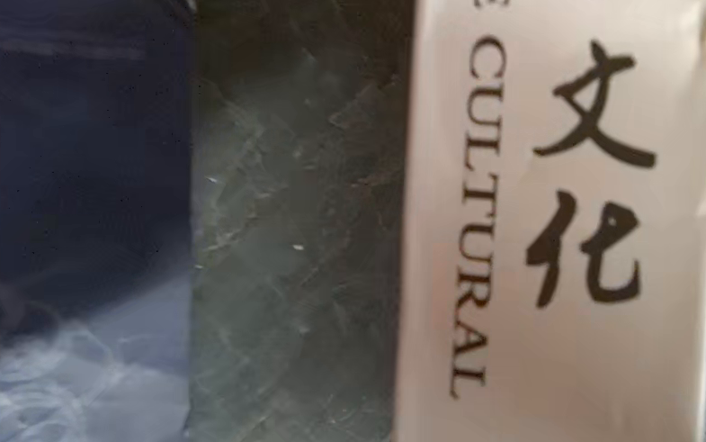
Looking at the surface at column 138, row 63 and the surface at column 344, row 290, what sits nearer the lens is the surface at column 138, row 63.
The nearer to the camera, of the surface at column 65, row 123 and the surface at column 514, row 13, is the surface at column 514, row 13.
The distance between the lens and the surface at column 502, row 366 is 8 centimetres.
The depth of the surface at column 451, row 175 is 8 centimetres.
The distance from the surface at column 502, row 366 to the surface at column 514, row 13 is 4 centimetres.
